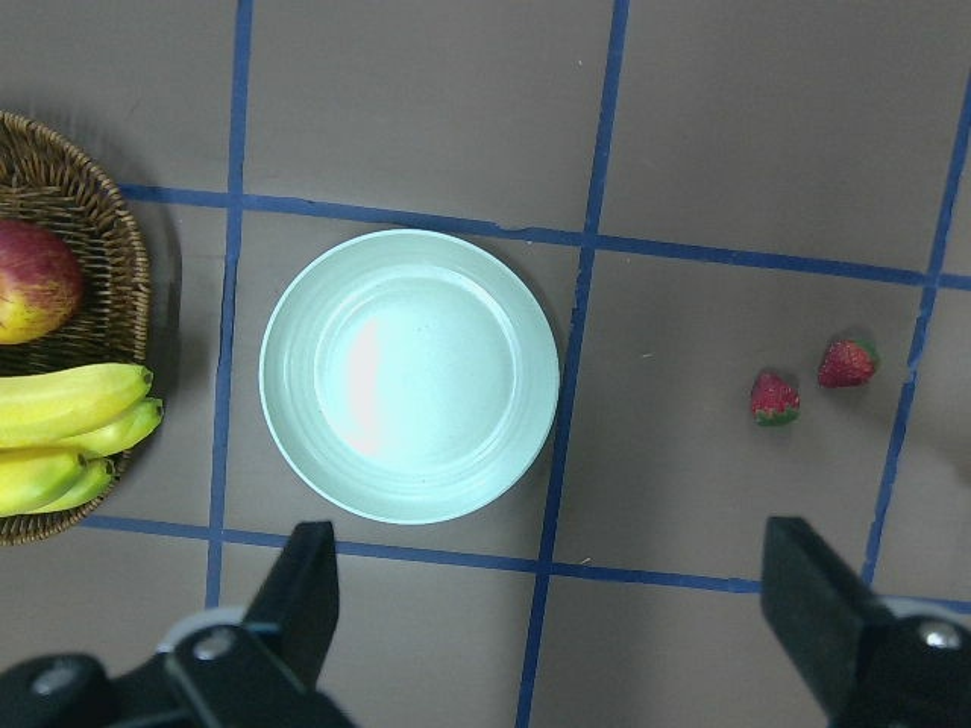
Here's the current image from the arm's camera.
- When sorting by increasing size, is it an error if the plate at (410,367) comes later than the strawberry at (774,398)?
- no
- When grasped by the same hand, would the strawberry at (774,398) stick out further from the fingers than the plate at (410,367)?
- no
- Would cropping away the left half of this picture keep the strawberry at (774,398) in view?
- yes
